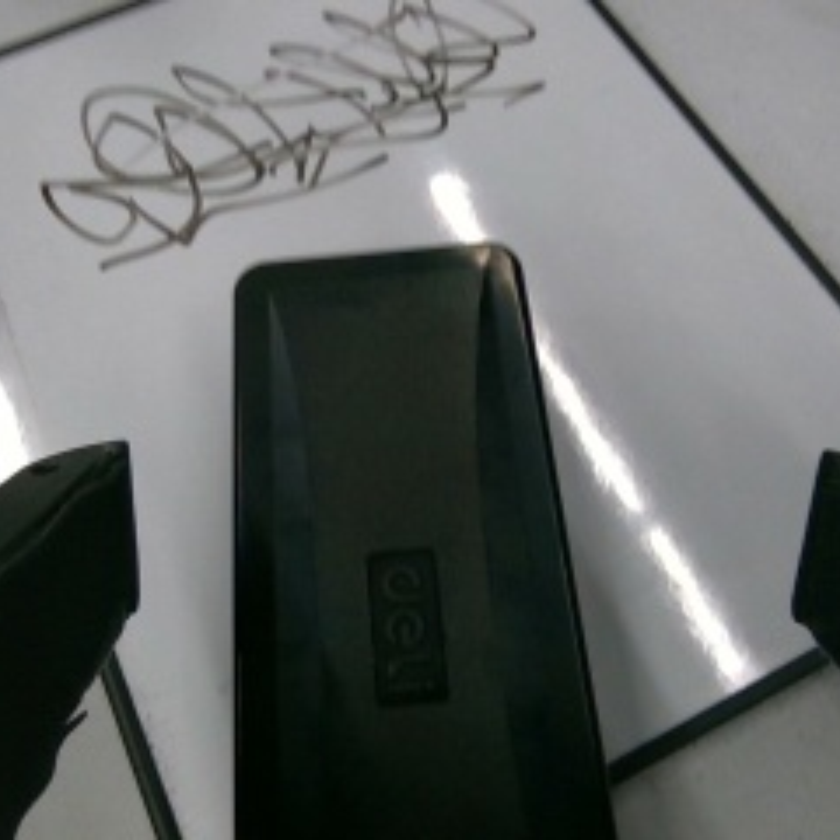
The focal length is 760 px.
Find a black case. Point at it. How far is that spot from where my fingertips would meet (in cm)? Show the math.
Where the fingertips would meet: pixel (447, 464), depth ≈ 11.2 cm
Black case: pixel (418, 733), depth ≈ 10.0 cm
Ahead = object depth − fingertip depth = 10.0 − 11.2 = -1.2 cm
Right of the fingertips ≈ -0.5 cm
Down from the fingertips ≈ 3.5 cm
Straight-line distance = √(ahead² + right² + down²) = √((-1.2)² + (-0.5)² + 3.5²) = 3.7 cm
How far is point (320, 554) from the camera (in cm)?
10.9
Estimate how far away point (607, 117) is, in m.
0.174
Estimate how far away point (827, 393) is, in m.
0.147
